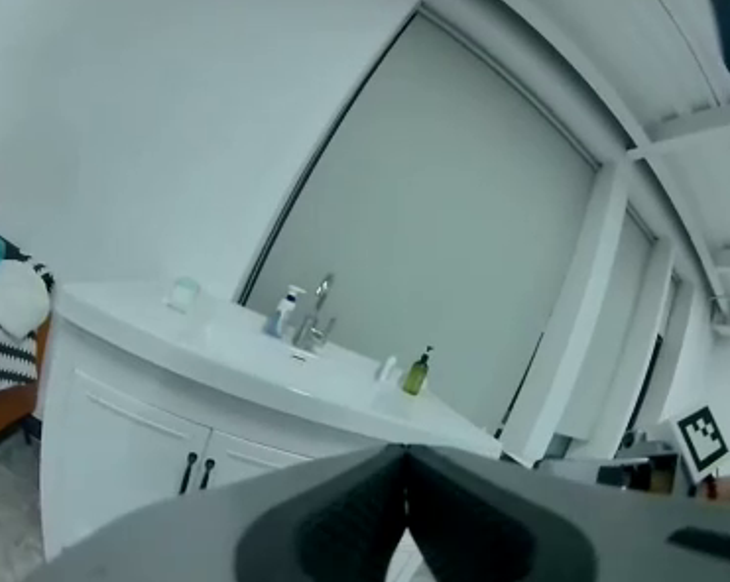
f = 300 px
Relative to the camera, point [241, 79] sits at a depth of 35.7 in.
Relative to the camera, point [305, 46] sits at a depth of 37.8 in.
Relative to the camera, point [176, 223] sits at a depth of 34.8 in.
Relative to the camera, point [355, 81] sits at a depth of 40.4 in.
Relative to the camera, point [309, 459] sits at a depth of 22.2 in.
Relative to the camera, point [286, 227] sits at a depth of 45.8 in.
